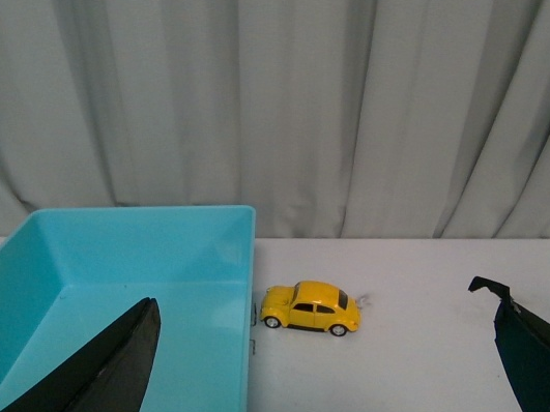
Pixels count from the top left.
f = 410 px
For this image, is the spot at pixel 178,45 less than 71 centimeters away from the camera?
yes

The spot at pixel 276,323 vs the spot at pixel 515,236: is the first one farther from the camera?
no

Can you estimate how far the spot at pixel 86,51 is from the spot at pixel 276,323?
35.1 centimeters

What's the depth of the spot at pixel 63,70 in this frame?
43.3 centimeters

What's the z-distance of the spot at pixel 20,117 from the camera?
47.4 centimeters

